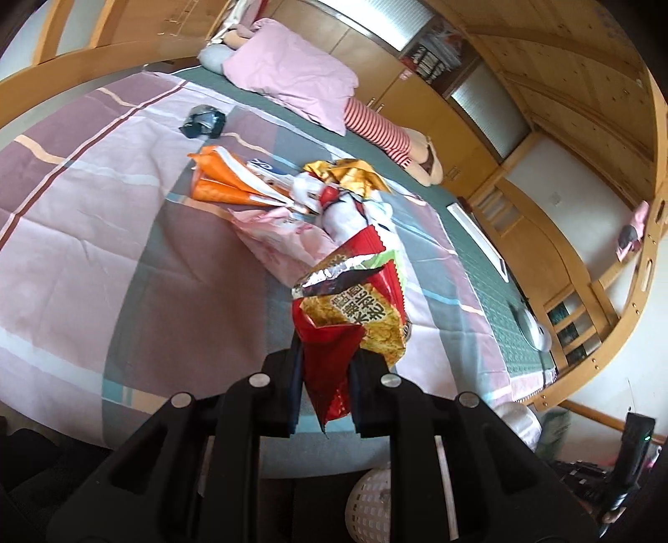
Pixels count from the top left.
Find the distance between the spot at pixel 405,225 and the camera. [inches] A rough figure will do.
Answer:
23 inches.
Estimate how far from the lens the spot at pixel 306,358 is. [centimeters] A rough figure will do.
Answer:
11 centimeters.
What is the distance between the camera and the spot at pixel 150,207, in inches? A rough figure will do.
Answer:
8 inches.
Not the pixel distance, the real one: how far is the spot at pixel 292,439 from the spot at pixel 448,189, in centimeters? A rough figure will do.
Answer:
193 centimeters.
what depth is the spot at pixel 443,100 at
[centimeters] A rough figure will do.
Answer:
120 centimeters.
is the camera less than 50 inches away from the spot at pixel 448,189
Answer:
No.
